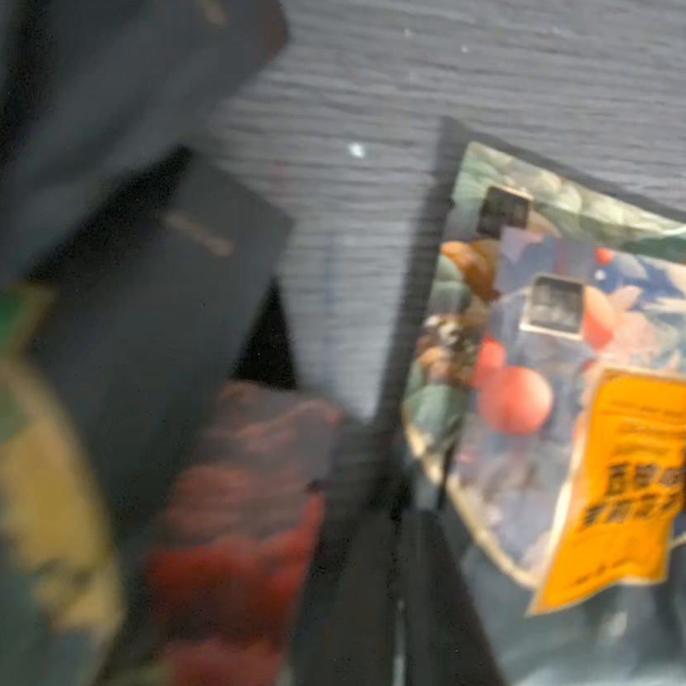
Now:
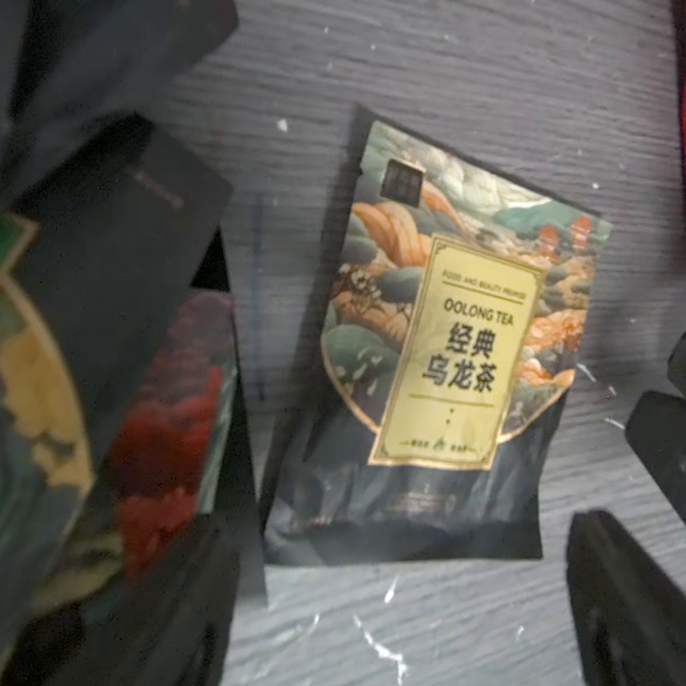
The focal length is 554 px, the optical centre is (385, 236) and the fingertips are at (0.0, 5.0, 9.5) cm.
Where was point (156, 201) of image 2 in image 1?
[197, 249]
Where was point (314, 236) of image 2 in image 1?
[394, 280]
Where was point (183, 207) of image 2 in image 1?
[230, 254]
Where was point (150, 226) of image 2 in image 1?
[188, 281]
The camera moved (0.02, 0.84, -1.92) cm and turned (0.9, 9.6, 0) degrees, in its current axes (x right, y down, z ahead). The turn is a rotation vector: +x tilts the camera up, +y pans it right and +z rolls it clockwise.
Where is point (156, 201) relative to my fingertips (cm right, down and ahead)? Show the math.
Same point in image 1: (197, 249)
Lens distortion: small
Without the rotation = (197, 249) rotated by (-0.9, -9.6, 0) degrees = (86, 259)
Disparity in x = 86 - 156 = -70 px
Pixels from centre = 86 - 385 = -299 px
Depth = (focal length × move right - pixels from centre × move ahead) / disparity = (554 × 0.02 - (-299) × (-1.92)) / (-70) = (11.08 - 574.08) / (-70) = -563 / (-70) = 8.0 cm
Right of the camera = (x - centre x) × depth / focal length = (156 - 385) × 8.0 / 554 = -3.3 cm
Down from the camera = (y - centre y) × depth / focal length = (201 - 236) × 8.0 / 554 = -0.5 cm
From the fingertips = (right, down, depth) - fingertips = (-3.3, -0.5, 8.0) - (0.0, 5.0, 9.5) = (-3.3, -5.5, -1.5) cm
Between the fingers? no
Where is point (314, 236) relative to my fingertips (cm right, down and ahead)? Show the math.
Same point in image 1: (394, 280)
Lens distortion: small
Without the rotation = (394, 280) rotated by (-0.9, -9.6, 0) degrees = (300, 289)
Disparity in y = 289 - 236 = 53 px
Pixels from centre = 289 - 236 = 53 px
Depth = (focal length × move down - pixels from centre × move ahead) / disparity = (554 × 0.84 - 53 × (-1.92)) / 53 = (465.36 - (-101.76)) / 53 = 567.12 / 53 = 10.7 cm
Right of the camera = (x - centre x) × depth / focal length = (314 - 385) × 10.7 / 554 = -1.4 cm
Down from the camera = (y - centre y) × depth / focal length = (236 - 236) × 10.7 / 554 = 0.0 cm
From the fingertips = (right, down, depth) - fingertips = (-1.4, 0.0, 10.7) - (0.0, 5.0, 9.5) = (-1.4, -5.0, 1.2) cm
Between the fingers? no
